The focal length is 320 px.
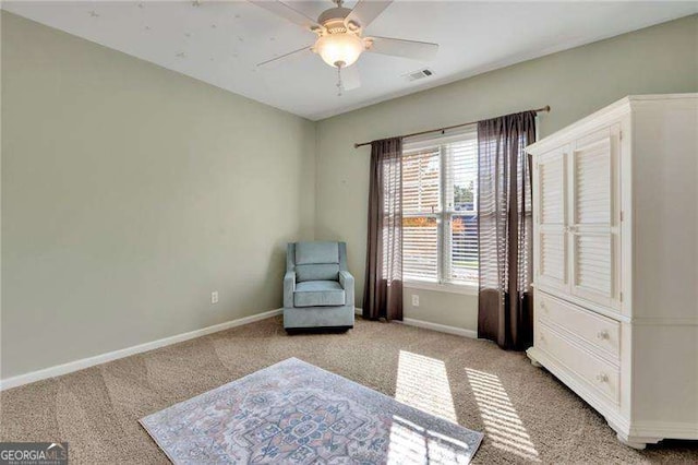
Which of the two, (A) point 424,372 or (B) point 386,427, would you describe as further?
(A) point 424,372

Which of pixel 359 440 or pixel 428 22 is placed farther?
pixel 428 22

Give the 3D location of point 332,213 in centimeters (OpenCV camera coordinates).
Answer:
(-24, -27, 444)

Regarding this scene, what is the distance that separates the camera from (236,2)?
2131 millimetres

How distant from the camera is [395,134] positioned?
3.83 metres

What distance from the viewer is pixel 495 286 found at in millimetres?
3070

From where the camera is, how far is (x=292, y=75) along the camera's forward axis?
10.5 feet

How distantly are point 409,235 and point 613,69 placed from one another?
229 centimetres

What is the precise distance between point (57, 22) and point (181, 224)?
1777 millimetres

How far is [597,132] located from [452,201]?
1577 mm

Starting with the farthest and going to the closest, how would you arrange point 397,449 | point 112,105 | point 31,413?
point 112,105 → point 31,413 → point 397,449

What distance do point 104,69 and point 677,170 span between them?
161 inches

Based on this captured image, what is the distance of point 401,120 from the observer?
3.79m

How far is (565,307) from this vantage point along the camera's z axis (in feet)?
7.32

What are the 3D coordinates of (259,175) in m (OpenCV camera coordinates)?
(-1.12, -0.71, 3.93)

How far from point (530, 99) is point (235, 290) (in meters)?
3.65

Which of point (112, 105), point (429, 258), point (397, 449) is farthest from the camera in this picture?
point (429, 258)

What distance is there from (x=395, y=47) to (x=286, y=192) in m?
2.53

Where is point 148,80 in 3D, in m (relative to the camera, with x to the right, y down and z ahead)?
(-1.87, -1.42, 2.95)

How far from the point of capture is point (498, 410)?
1.97m

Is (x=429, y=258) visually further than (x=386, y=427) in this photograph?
Yes

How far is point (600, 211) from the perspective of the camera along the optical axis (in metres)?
1.93

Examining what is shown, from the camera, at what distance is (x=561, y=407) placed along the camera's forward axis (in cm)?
200
